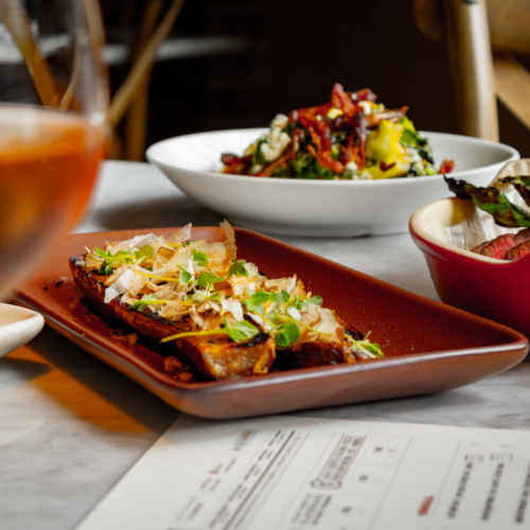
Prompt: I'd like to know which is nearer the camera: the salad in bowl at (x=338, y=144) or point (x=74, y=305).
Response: Point (x=74, y=305).

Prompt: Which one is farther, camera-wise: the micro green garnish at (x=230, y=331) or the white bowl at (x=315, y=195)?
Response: The white bowl.

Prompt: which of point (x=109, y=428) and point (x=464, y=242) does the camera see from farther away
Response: Point (x=464, y=242).

